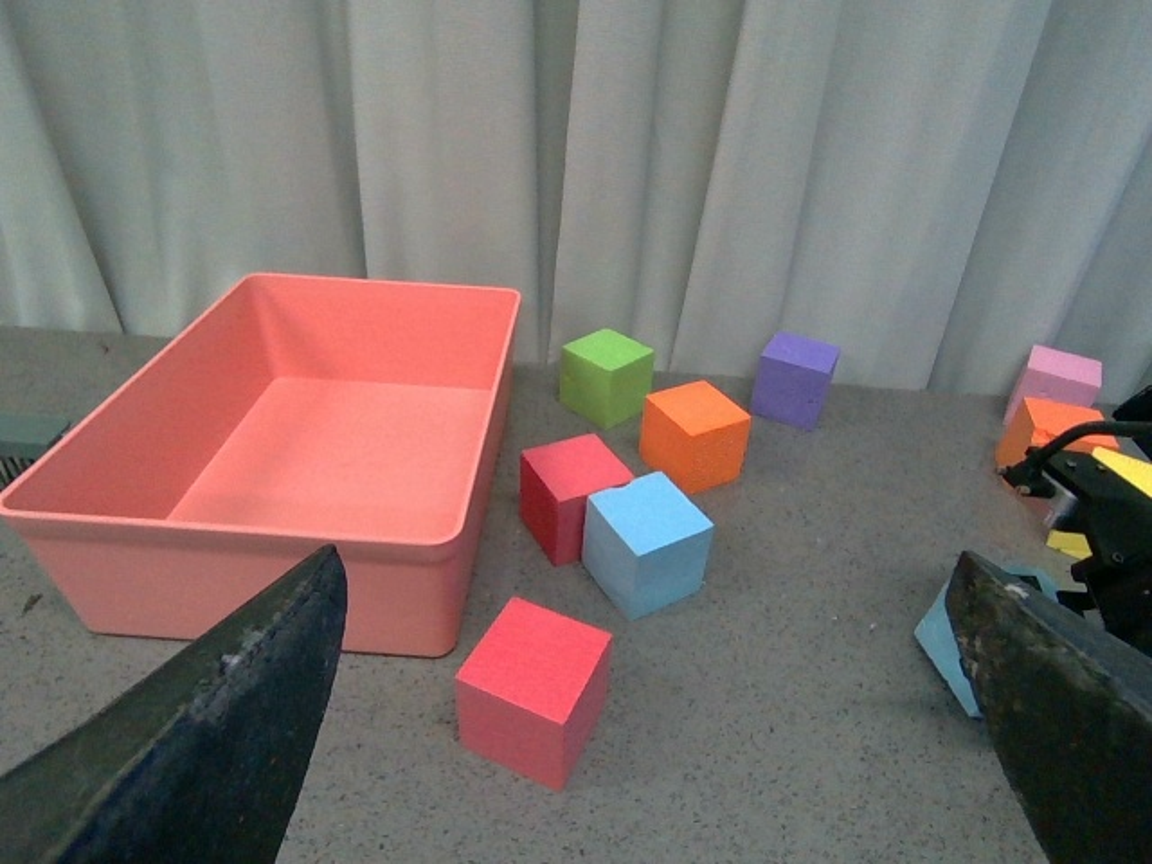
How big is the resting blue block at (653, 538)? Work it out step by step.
Actual size ≈ 8.5 cm
Opposite edges: (588, 568), (705, 516)
Apparent size = √((705 − 588)² + (568 − 516)²) = 128 px
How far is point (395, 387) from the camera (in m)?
0.666
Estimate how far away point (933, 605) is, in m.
0.437
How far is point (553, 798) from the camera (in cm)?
35.2
